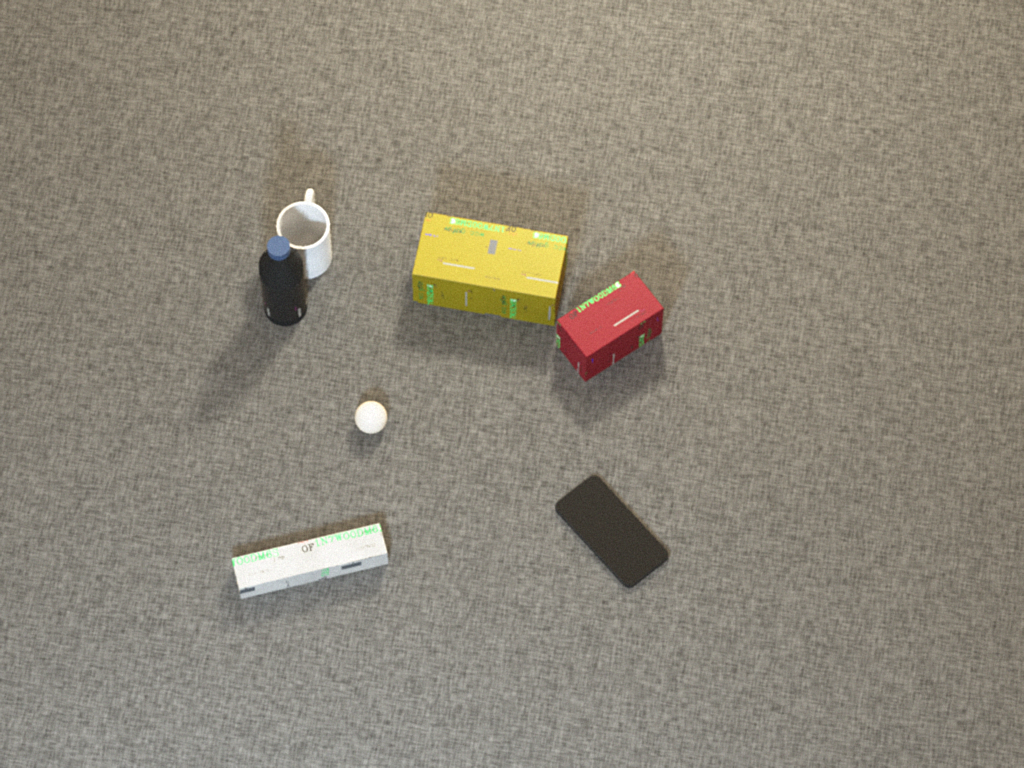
Estimate the distance that separates the bottle seen at <282, 283> and the mug seen at <307, 234>. [centimetres] Answer: About 19 cm.
The box seen at <490, 268> — depth (centimetres)? Answer: About 510 cm.
what is distance between the point at <303, 234> and the point at <832, 550>
[centimetres] Answer: About 85 cm.
